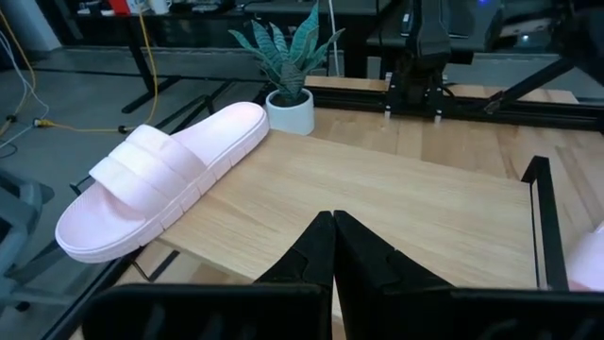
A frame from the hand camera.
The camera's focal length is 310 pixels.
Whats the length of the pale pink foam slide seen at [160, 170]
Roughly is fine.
Roughly 9 inches at its longest.
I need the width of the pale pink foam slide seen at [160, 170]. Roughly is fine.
About 4 inches.
